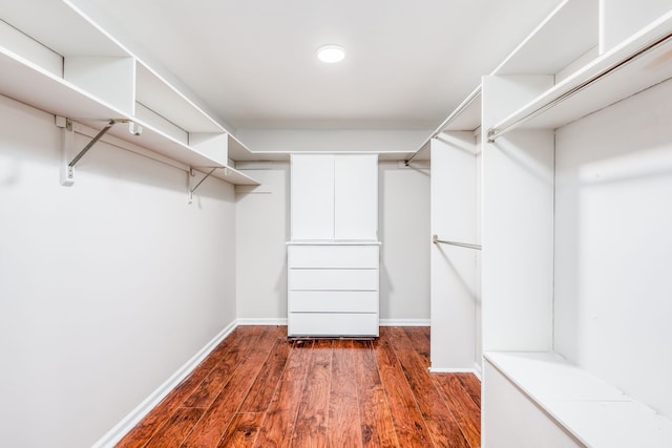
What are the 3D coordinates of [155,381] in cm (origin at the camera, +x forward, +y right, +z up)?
(204, -119, -104)

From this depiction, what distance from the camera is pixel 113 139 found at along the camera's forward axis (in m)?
1.64

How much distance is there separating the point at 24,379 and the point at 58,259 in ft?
1.55

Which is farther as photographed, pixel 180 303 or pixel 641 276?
pixel 180 303

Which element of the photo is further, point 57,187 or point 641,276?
point 57,187

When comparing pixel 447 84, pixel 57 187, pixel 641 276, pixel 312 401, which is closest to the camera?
pixel 641 276

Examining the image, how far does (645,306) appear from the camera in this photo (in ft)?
3.60

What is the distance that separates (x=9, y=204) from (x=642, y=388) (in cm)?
240

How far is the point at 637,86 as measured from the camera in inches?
41.6

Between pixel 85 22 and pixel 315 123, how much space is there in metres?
2.43

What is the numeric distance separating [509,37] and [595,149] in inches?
38.8

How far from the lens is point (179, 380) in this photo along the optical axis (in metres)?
2.30

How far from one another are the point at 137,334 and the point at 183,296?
567 mm

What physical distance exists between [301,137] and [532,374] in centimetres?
312

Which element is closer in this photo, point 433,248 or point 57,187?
point 57,187

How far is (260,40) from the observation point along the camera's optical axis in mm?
1875

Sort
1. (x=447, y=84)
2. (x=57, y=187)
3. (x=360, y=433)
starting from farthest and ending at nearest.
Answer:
(x=447, y=84) > (x=360, y=433) > (x=57, y=187)

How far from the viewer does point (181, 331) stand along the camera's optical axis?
236 centimetres

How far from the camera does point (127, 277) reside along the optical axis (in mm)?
1773

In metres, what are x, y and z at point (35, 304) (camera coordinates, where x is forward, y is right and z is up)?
(1.25, -1.22, -0.33)

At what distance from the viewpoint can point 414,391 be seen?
2.21m

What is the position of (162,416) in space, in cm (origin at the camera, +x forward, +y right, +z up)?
(190, -107, -118)

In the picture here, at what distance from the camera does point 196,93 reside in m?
2.65
